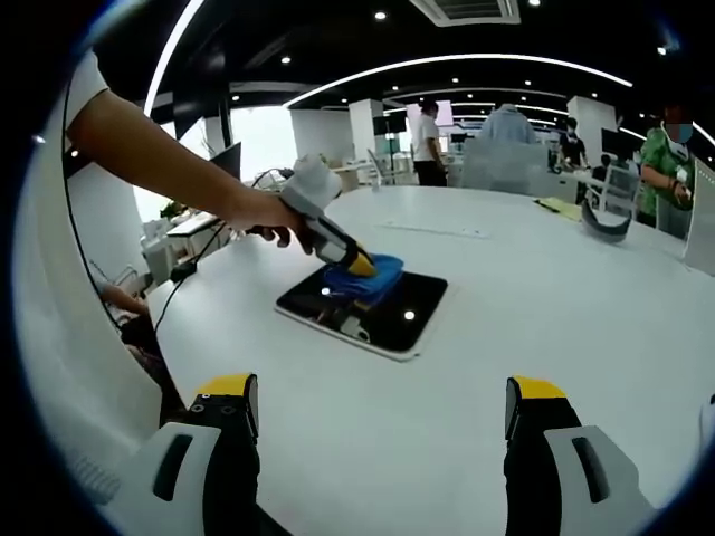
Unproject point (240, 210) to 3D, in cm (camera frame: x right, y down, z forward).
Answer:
(-16.4, -8.0, 26.1)

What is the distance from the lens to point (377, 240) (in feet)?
1.75

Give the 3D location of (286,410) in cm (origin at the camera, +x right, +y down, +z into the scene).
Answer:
(-8.0, 13.3, 18.9)

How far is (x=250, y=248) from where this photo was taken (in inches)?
24.62

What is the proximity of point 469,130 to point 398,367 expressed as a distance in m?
6.52

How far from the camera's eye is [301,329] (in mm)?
296

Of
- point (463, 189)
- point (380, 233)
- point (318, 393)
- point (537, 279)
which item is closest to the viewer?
point (318, 393)

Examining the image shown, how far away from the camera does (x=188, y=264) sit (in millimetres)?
556

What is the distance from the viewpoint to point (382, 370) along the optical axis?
225 mm

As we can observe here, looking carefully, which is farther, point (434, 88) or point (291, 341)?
point (434, 88)

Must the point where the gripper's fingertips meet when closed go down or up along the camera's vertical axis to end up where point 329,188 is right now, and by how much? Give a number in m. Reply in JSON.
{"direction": "up", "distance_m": 0.166}

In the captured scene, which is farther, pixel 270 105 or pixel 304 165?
pixel 270 105

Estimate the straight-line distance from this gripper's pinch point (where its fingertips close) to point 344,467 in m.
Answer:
0.10

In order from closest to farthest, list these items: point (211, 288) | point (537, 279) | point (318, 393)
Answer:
point (318, 393), point (537, 279), point (211, 288)

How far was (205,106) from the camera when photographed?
257.9cm

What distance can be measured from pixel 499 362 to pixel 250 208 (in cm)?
34.3

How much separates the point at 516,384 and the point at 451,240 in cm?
43.1

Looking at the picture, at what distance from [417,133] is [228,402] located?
2698mm

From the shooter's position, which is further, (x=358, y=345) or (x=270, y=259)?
(x=270, y=259)

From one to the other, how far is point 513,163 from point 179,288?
138.7 centimetres

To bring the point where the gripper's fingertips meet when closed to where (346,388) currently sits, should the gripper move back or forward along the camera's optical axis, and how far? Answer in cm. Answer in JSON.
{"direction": "forward", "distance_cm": 8.3}

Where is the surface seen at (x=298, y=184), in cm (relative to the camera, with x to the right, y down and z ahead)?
(-9.1, -11.4, 27.9)

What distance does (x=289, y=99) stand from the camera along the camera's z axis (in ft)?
13.28

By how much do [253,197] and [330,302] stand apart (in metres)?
0.18

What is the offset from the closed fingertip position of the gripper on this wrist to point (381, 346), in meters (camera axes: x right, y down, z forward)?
(0.002, 0.025, 0.119)

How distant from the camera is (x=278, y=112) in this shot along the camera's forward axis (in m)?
4.07

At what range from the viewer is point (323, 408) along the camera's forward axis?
0.19 meters
